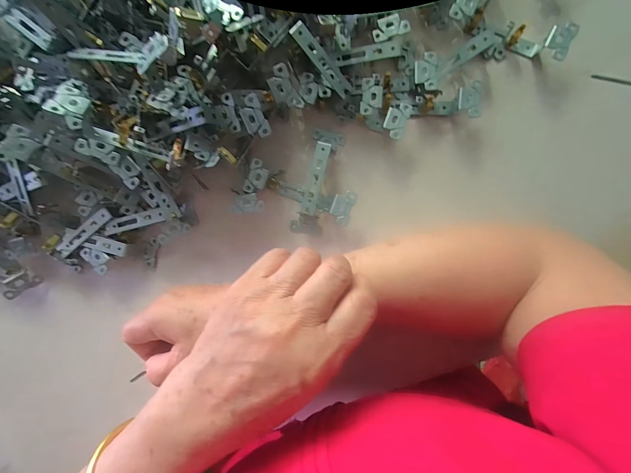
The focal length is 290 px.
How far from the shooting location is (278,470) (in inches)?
6.81

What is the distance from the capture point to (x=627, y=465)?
0.405 ft

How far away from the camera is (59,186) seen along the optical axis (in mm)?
291

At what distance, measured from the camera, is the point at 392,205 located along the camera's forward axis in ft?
0.907

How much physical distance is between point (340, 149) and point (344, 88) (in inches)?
2.17

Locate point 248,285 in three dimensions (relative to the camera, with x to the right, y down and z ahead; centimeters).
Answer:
(-4.0, 3.0, 17.3)

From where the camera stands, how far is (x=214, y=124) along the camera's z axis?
0.250 meters

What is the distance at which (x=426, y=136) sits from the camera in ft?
0.918

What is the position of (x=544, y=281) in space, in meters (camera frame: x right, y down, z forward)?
(0.153, 0.030, 0.191)

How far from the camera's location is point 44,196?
0.290 metres

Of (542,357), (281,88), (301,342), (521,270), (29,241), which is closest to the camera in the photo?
(301,342)

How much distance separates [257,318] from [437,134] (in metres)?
0.241

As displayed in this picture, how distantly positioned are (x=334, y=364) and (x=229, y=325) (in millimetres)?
63

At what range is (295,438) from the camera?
0.605ft

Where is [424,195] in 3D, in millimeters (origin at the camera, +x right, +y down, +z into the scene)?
(103, -38, 271)

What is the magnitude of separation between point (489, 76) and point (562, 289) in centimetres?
20.6

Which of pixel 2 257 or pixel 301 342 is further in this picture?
pixel 2 257

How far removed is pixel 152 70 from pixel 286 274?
196 millimetres

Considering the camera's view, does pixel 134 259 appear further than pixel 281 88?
Yes

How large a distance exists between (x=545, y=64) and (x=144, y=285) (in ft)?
1.493

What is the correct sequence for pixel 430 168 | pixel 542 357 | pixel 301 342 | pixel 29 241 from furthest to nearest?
1. pixel 29 241
2. pixel 430 168
3. pixel 542 357
4. pixel 301 342

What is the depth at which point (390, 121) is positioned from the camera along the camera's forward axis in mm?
261

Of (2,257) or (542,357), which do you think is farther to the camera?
(2,257)
